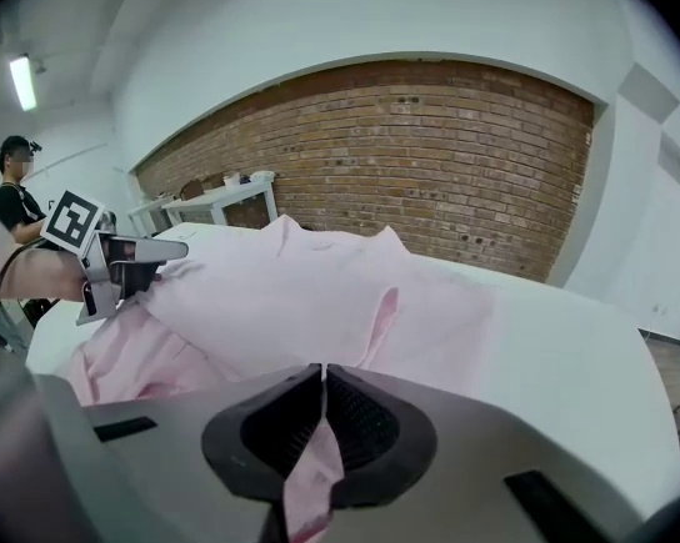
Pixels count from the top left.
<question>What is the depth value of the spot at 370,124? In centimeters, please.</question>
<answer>roughly 94 cm</answer>
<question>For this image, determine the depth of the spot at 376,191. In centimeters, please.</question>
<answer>roughly 115 cm</answer>
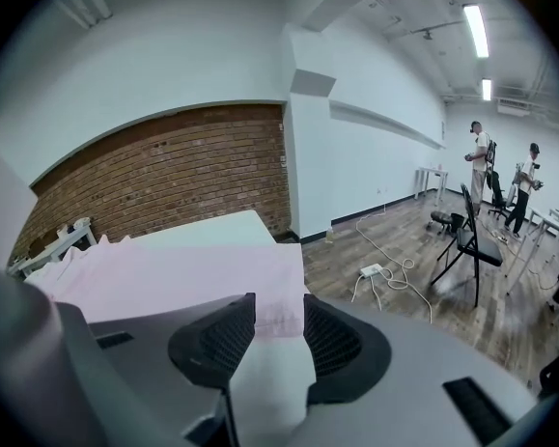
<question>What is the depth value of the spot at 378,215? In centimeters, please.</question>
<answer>roughly 210 cm</answer>
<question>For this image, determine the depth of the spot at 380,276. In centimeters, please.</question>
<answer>roughly 109 cm</answer>
